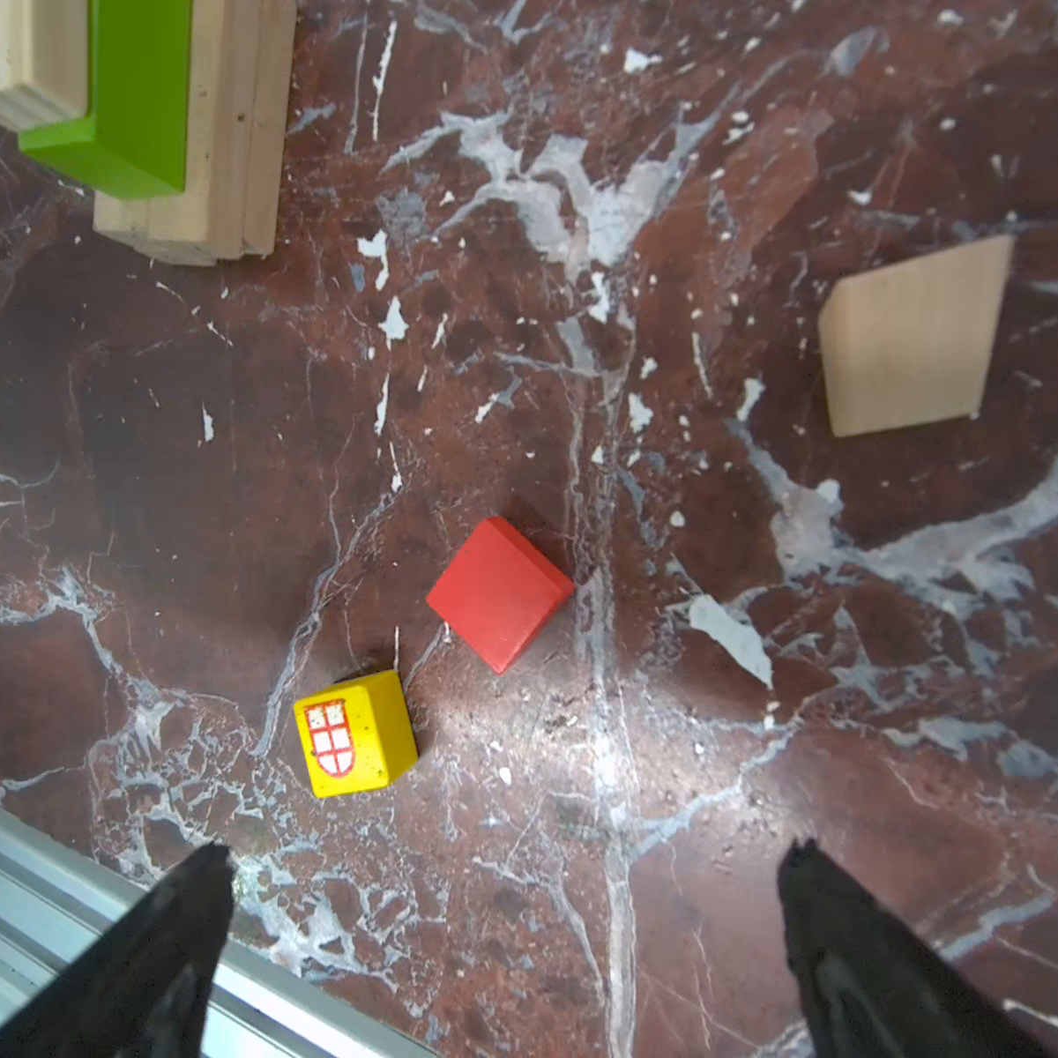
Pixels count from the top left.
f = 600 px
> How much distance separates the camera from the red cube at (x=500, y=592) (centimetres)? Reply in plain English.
From the viewpoint of this photo, the red cube at (x=500, y=592) is 16.7 cm away.
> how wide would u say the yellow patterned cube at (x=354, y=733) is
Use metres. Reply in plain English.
The yellow patterned cube at (x=354, y=733) has a width of 0.034 m.
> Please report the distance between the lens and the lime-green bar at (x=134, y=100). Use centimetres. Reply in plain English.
The z-distance from the camera to the lime-green bar at (x=134, y=100) is 16.2 cm.
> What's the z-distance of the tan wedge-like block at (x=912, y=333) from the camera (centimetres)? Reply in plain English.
Looking through the camera, the tan wedge-like block at (x=912, y=333) is about 12.7 cm away.
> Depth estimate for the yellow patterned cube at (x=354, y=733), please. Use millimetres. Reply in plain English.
The yellow patterned cube at (x=354, y=733) appears at a camera distance of 181 mm.
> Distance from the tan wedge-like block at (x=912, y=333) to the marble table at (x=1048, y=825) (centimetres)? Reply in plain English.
A string stretched from the marble table at (x=1048, y=825) to the tan wedge-like block at (x=912, y=333) would measure 11.0 cm.
